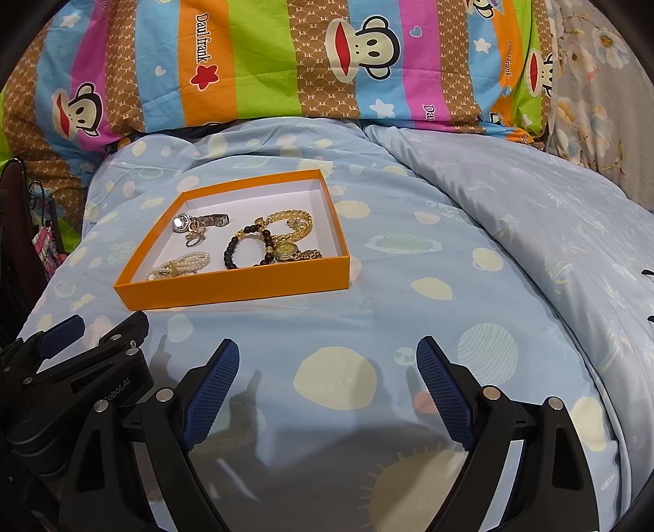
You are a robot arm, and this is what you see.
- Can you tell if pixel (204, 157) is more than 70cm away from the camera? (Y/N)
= N.
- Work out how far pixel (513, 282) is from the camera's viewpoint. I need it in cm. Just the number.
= 19.1
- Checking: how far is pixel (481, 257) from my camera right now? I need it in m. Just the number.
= 0.220
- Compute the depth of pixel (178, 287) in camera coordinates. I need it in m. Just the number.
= 0.168
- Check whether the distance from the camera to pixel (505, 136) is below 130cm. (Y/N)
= Y.
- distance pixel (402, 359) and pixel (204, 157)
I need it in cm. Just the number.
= 52.6
